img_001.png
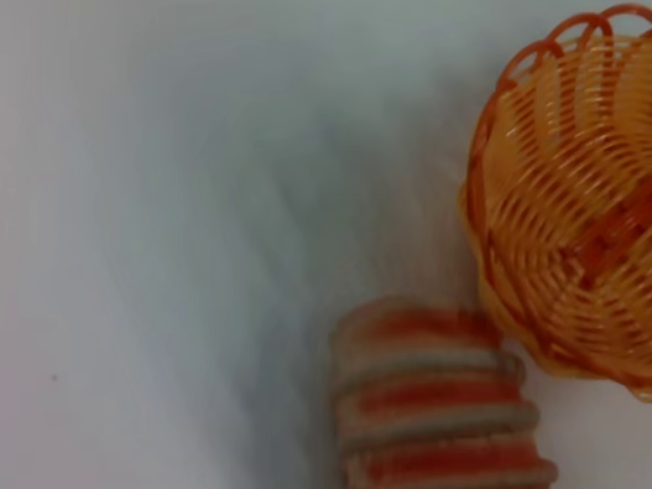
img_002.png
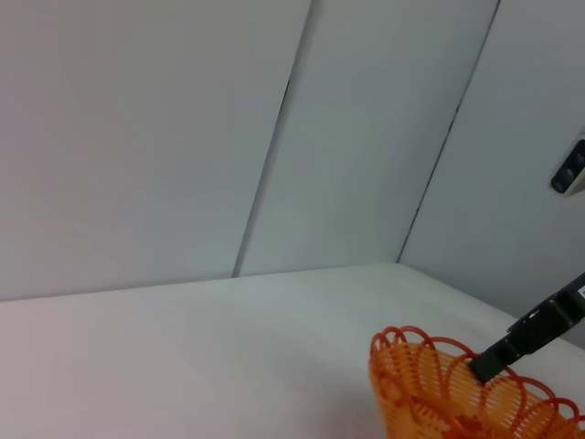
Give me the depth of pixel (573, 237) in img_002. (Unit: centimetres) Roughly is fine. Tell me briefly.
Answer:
Somewhere near 79 centimetres.
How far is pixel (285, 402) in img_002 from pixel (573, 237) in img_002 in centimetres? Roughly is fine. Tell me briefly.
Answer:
Roughly 58 centimetres.
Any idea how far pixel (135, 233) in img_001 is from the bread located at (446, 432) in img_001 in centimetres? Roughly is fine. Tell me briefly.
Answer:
The distance is about 11 centimetres.
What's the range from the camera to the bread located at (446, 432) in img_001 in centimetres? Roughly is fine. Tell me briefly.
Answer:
The depth is 20 centimetres.
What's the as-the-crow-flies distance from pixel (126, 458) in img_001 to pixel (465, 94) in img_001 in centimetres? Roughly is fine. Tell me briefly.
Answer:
approx 19 centimetres
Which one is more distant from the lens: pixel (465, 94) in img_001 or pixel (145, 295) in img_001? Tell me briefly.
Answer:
That would be pixel (465, 94) in img_001.
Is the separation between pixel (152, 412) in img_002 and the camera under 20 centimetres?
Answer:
no
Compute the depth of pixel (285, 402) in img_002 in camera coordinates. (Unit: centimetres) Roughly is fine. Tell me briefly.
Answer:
39 centimetres.
